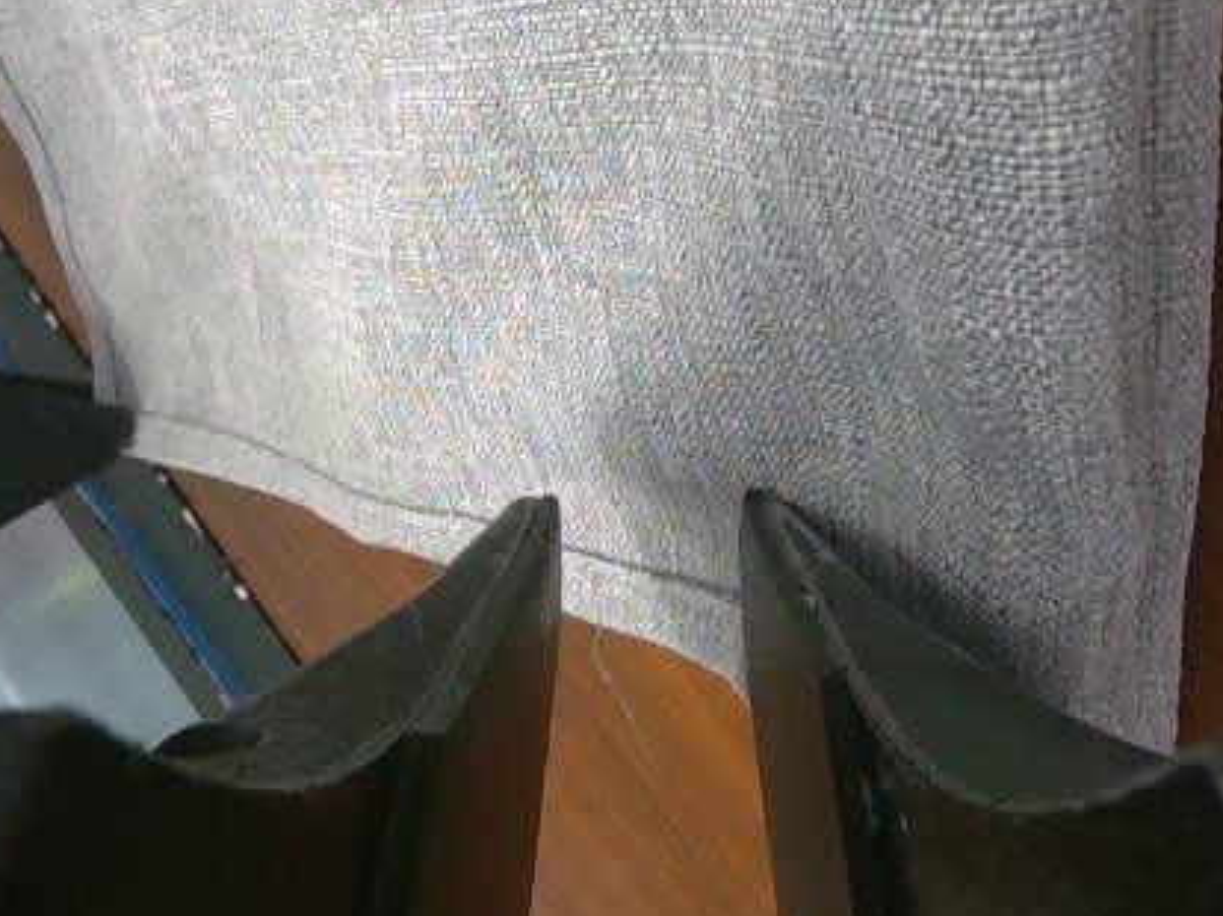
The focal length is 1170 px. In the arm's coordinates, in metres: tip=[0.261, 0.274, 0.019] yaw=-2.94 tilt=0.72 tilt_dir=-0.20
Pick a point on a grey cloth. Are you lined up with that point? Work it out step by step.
Grey cloth: at (630, 84)
Spot straight below the gripper: (695, 482)
Gap right in the image: about -0.012 m
Gap up in the image: about 0.052 m
Image right, in the arm's axes = (cos(yaw), sin(yaw)) = (cos(-2.94), sin(-2.94)) = (-0.980, -0.200)
Image up, in the arm's axes = (-sin(yaw), cos(yaw)) = (0.200, -0.980)
Move = gap right * image right + gap up * image up = -0.012 * (-0.980, -0.200) + 0.052 * (0.200, -0.980) = (0.022, -0.049) m
Goal = tip + move = (0.261, 0.274) + (0.022, -0.049) = (0.283, 0.225) m
Length of the move = sqrt(0.022^2 + (-0.049)^2) = 0.054 m
Lined up (within 0.02 m)? 0.054 >= 0.02, so no
